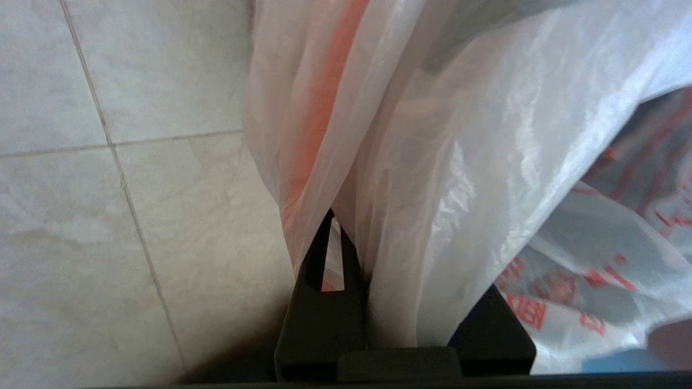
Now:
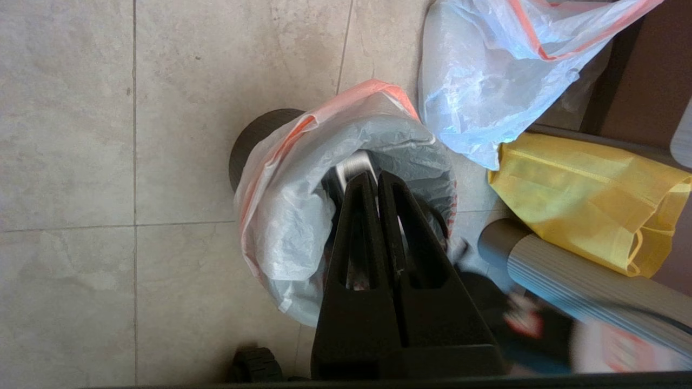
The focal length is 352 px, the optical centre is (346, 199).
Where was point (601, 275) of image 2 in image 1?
out of view
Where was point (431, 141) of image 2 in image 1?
out of view
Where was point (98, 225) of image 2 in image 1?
[46, 149]
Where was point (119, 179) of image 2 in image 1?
[53, 62]
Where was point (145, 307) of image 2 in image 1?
[162, 258]
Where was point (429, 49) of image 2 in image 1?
out of view
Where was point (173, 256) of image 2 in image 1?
[186, 188]
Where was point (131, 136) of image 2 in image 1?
out of view
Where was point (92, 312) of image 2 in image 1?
[88, 271]
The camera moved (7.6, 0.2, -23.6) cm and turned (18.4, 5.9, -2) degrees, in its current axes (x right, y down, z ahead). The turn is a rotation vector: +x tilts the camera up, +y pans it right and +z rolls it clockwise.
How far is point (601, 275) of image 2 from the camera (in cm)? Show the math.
In image 1: out of view, so can't triangulate
Depth by eye ≈ 71.7 cm
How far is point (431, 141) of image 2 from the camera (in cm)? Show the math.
In image 1: out of view, so can't triangulate
Depth by eye ≈ 37.4 cm
